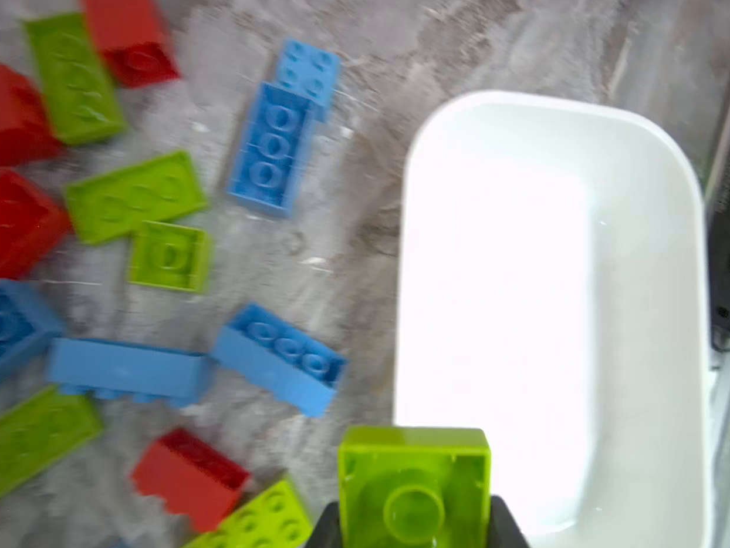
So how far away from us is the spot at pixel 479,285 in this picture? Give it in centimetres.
24.7 cm
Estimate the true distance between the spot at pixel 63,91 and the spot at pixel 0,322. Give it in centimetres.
11.7 cm
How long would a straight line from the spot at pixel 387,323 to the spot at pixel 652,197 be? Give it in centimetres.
17.3 cm
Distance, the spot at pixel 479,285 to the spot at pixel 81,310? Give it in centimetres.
22.8 cm
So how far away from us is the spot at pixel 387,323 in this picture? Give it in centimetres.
24.3 cm
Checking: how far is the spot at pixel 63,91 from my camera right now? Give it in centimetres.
23.8 cm
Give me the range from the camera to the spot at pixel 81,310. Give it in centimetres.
23.6 cm
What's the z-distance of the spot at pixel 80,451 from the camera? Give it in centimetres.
22.5 cm
